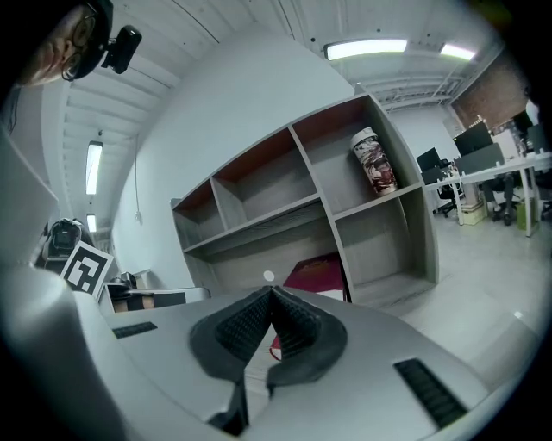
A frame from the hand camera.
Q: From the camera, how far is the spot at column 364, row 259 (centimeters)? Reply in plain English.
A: The picture puts the spot at column 364, row 259 at a depth of 38.2 cm.
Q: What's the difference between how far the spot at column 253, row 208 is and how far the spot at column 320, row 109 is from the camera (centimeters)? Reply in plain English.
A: The range offset of the spot at column 253, row 208 beyond the spot at column 320, row 109 is 24.6 cm.
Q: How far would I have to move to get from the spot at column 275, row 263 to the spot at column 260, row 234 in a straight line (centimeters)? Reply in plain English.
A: From the spot at column 275, row 263 to the spot at column 260, row 234 it is 13.3 cm.
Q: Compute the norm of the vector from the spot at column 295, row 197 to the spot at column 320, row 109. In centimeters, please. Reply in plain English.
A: Between the spot at column 295, row 197 and the spot at column 320, row 109, the distance is 28.1 cm.
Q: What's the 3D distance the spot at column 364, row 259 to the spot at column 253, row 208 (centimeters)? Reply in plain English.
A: The 3D distance between the spot at column 364, row 259 and the spot at column 253, row 208 comes to 45.2 cm.
